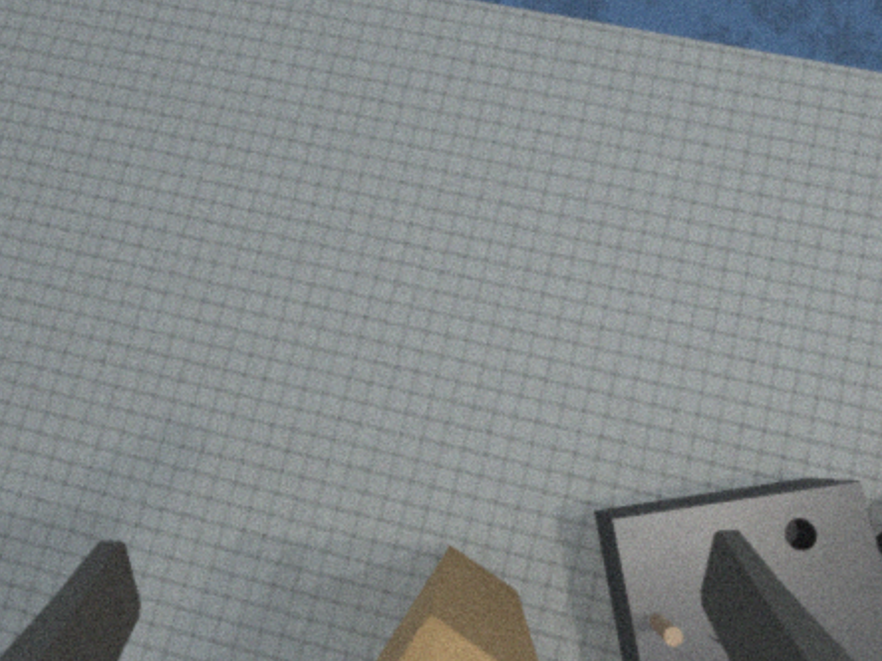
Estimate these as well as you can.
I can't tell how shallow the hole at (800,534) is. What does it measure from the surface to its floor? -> 21 millimetres
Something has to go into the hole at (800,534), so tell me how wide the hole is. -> 16 millimetres
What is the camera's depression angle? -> 78 deg
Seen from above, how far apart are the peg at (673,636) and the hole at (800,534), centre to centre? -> 85 millimetres
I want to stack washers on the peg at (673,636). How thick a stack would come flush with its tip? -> 26 millimetres
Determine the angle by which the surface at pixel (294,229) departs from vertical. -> 90 deg
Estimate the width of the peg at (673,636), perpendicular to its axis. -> 8 millimetres
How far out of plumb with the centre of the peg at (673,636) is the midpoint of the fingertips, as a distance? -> 118 millimetres
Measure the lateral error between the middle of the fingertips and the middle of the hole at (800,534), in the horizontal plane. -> 174 millimetres
